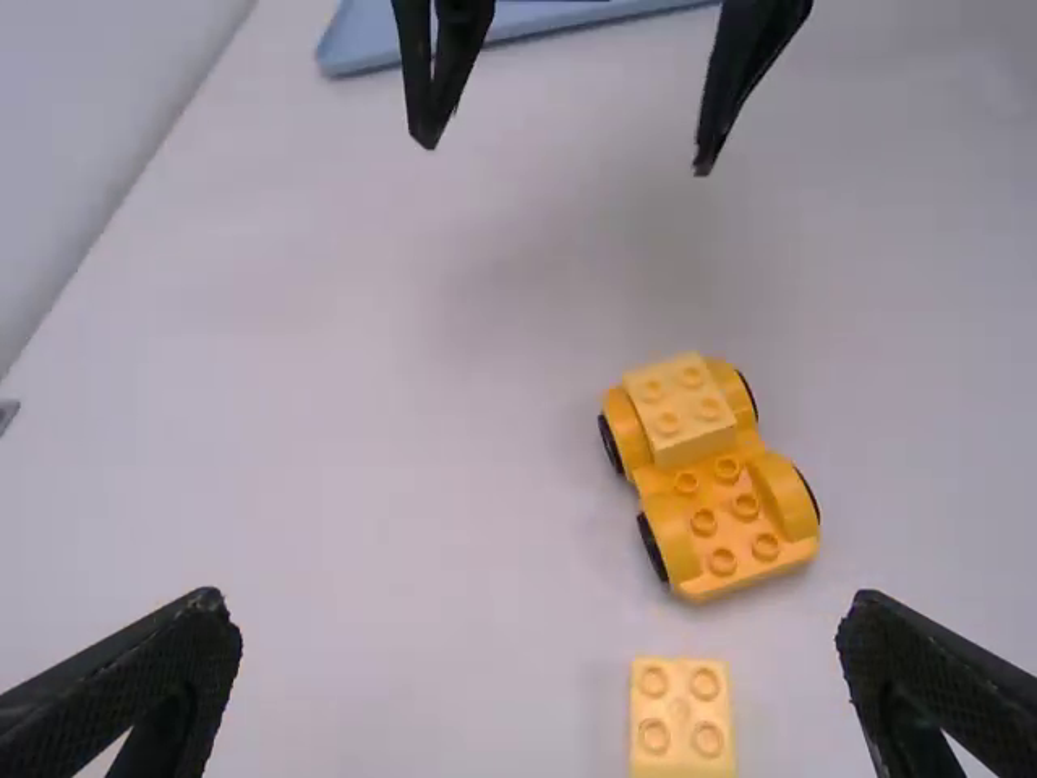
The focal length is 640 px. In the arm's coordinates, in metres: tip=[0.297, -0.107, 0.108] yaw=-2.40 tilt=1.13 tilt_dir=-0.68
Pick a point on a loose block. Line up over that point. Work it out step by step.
Loose block: at (682, 717)
Where the gripper would land: (667, 748)
Offset right in the image ≈ 0.005 m
Offset up in the image ≈ 0.009 m
Image right, in the arm's axes = (cos(yaw), sin(yaw)) = (cos(-2.40), sin(-2.40)) = (-0.737, -0.675)
Image up, in the arm's axes = (-sin(yaw), cos(yaw)) = (0.675, -0.737)
Move = offset right × image right + offset up × image up = 0.005 × (-0.737, -0.675) + 0.009 × (0.675, -0.737) = (0.002, -0.010) m
Goal = tip + move = (0.297, -0.107) + (0.002, -0.010) = (0.299, -0.117) m
Distance to move = √(0.002² + (-0.010)²) = 0.010 m
Lined up to begin with (within 0.02 m)? 0.010 < 0.02, so yes
